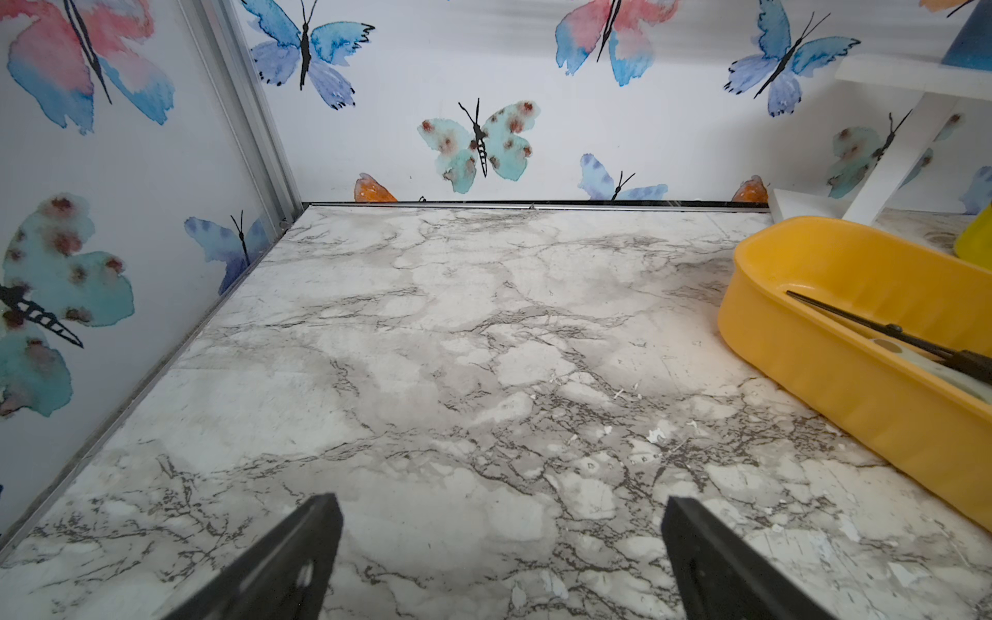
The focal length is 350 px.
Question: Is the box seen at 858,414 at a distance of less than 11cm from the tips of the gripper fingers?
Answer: No

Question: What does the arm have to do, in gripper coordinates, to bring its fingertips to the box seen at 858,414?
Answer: Right 21.4cm, down 5.5cm, forward 9.8cm

